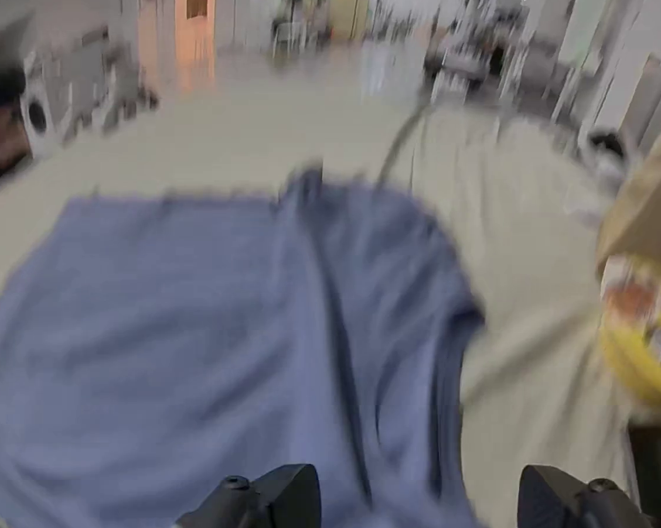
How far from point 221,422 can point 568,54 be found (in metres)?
4.238

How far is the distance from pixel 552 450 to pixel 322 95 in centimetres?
95.3

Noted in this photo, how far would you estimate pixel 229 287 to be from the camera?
1.092ft

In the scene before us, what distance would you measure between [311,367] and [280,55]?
5.926 m

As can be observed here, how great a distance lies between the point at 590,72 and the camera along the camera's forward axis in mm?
2325

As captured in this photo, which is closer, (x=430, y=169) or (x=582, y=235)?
(x=582, y=235)

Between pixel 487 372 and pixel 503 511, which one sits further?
pixel 487 372

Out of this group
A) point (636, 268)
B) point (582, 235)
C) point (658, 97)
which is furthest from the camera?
point (658, 97)

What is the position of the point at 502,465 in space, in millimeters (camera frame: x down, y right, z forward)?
(145, 120, 187)

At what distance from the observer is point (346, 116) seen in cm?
72.9

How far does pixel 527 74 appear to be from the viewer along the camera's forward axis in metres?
3.878

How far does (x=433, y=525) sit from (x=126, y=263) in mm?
418

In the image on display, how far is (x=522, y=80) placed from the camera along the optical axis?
4.016m

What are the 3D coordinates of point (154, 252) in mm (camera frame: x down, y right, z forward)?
(-22, -215, 383)

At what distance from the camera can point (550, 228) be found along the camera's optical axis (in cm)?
41.8

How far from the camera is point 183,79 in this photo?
4286mm

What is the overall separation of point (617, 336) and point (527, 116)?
3629 mm

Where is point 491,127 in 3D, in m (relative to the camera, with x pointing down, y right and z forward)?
(-0.370, 0.383, 0.753)

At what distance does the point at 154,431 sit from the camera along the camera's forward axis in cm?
22.4

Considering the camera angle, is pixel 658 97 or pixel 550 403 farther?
pixel 658 97

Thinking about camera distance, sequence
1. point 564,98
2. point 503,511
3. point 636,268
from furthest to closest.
point 564,98, point 636,268, point 503,511

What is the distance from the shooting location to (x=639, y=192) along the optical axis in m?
0.270

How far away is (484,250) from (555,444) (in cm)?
24.1
